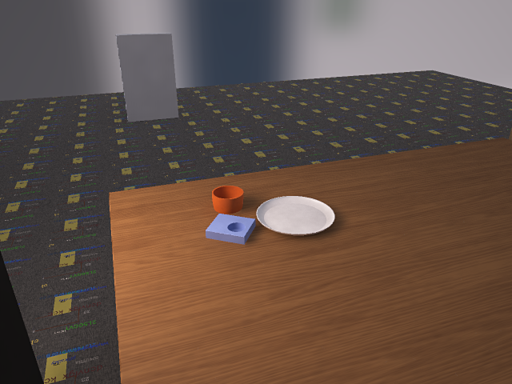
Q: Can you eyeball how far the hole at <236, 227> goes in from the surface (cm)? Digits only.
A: 1.6
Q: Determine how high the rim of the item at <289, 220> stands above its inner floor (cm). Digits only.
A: 1.1
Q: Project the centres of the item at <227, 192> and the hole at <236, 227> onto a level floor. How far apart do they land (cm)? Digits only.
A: 12.4
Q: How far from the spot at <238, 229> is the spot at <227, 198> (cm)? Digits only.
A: 8.3
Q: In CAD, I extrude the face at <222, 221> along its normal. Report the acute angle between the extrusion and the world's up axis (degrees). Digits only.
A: 0
